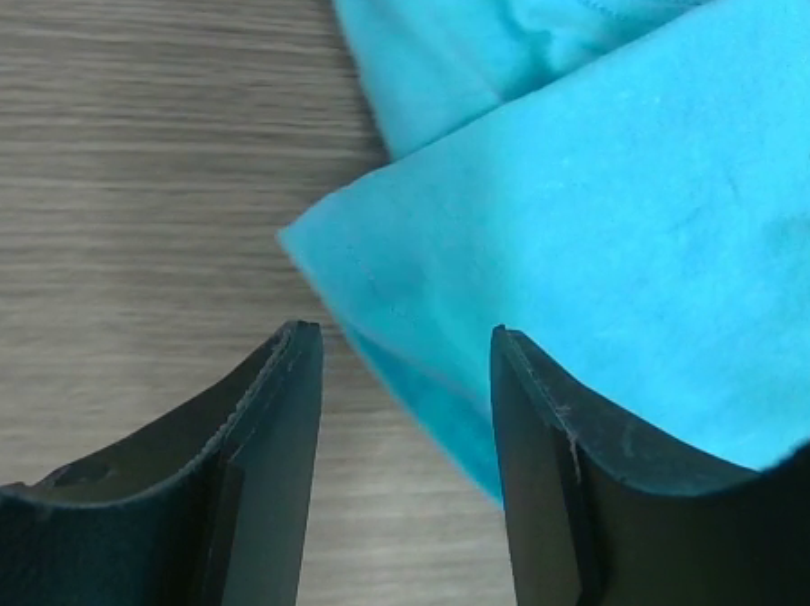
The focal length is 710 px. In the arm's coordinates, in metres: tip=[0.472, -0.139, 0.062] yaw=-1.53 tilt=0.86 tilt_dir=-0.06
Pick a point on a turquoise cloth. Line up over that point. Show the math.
Turquoise cloth: at (693, 159)
Where the gripper would land: (397, 332)
Offset right in the image: about 0.077 m
Offset up in the image: about 0.043 m
Image right, in the arm's axes = (cos(yaw), sin(yaw)) = (cos(-1.53), sin(-1.53)) = (0.041, -0.999)
Image up, in the arm's axes = (-sin(yaw), cos(yaw)) = (0.999, 0.041)
Move = offset right * image right + offset up * image up = 0.077 * (0.041, -0.999) + 0.043 * (0.999, 0.041) = (0.046, -0.075) m
Target = tip + move = (0.472, -0.139) + (0.046, -0.075) = (0.518, -0.214) m
Length of the move = sqrt(0.046^2 + (-0.075)^2) = 0.088 m
Already lined up (within 0.02 m)? 0.088 >= 0.02, so no
